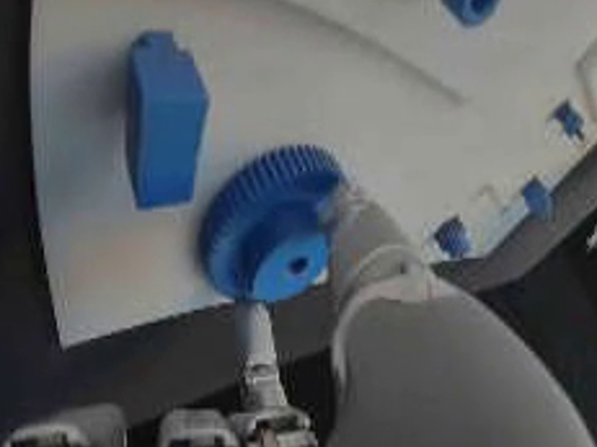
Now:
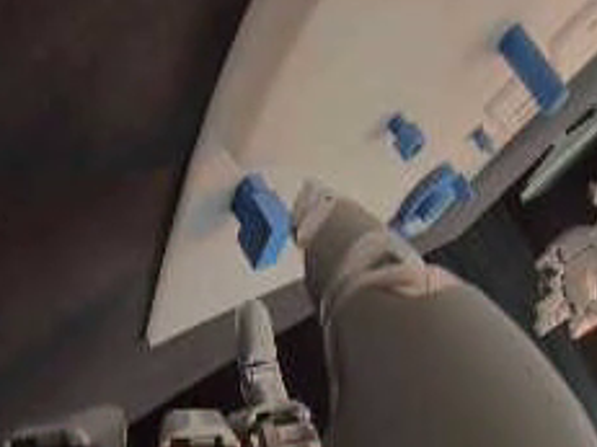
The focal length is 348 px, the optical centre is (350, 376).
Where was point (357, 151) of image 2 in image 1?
[382, 10]
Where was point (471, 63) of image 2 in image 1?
out of view
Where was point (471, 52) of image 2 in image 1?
out of view
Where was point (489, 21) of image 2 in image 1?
out of view
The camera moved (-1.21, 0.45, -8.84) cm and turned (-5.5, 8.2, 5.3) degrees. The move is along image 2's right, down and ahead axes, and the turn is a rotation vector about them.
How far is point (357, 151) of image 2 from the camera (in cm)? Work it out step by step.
Same point in image 1: (382, 10)
Lens distortion: too large to triangulate
Depth by eye ≈ 15.0 cm
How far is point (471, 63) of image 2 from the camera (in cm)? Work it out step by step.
Same point in image 1: out of view, so can't triangulate
Depth by eye ≈ 13.8 cm
